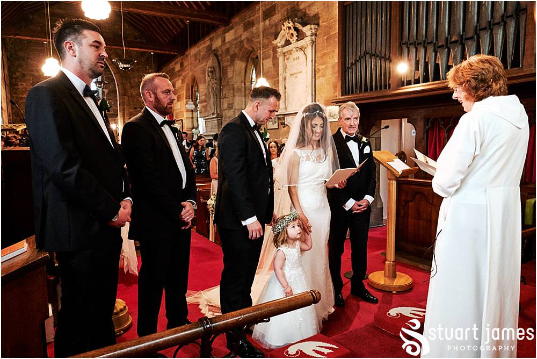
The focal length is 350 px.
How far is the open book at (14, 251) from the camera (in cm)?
145.0
